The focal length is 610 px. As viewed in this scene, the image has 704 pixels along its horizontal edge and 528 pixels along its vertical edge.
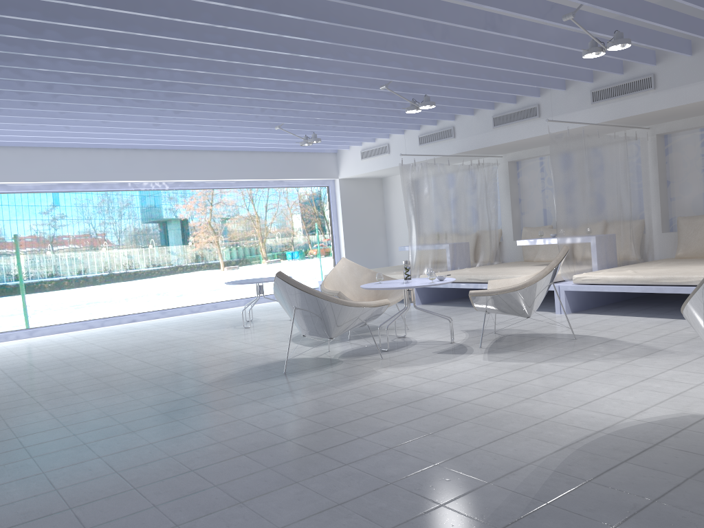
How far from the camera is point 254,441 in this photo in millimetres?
3024

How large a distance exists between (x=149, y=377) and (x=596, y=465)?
137 inches

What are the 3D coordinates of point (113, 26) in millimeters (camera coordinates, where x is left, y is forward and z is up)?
(1570, 4019, 1566)

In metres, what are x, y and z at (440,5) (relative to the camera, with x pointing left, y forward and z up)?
(-0.63, 4.37, 1.86)

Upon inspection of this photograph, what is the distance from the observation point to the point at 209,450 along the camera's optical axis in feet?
9.63

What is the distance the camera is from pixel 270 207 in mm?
11953

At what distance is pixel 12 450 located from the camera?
319 cm

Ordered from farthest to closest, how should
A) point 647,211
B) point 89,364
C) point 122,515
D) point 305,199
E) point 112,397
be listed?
point 305,199 → point 647,211 → point 89,364 → point 112,397 → point 122,515

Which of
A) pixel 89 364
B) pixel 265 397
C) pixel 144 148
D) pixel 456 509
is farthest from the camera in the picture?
pixel 144 148

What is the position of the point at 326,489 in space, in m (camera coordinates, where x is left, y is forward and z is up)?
(0.10, 2.37, -0.88)

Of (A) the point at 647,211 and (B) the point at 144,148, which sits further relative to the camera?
(B) the point at 144,148

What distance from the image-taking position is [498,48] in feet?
17.3

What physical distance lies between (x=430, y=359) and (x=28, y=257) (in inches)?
291

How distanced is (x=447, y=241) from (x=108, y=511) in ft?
21.5

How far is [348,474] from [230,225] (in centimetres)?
935

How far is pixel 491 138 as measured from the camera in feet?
26.2

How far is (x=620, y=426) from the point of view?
2799 millimetres

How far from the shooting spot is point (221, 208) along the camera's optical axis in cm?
1133

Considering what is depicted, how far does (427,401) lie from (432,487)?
1.17 m

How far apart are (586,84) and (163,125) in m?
4.98

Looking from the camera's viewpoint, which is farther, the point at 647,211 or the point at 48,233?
the point at 48,233

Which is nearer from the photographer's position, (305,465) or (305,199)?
(305,465)

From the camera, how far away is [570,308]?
623 centimetres
